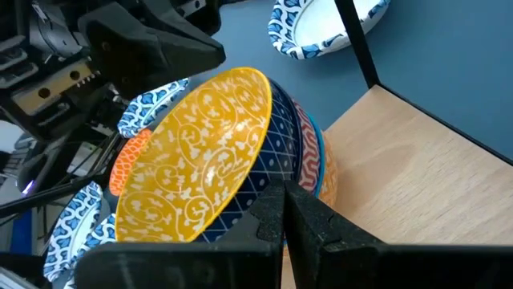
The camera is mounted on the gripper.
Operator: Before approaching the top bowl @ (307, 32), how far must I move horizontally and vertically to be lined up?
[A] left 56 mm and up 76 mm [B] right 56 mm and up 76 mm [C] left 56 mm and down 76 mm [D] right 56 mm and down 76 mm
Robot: B
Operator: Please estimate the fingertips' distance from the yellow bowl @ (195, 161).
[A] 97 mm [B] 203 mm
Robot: A
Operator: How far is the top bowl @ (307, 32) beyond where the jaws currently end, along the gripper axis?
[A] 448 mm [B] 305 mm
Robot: B
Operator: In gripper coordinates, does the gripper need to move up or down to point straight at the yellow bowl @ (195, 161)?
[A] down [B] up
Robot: A
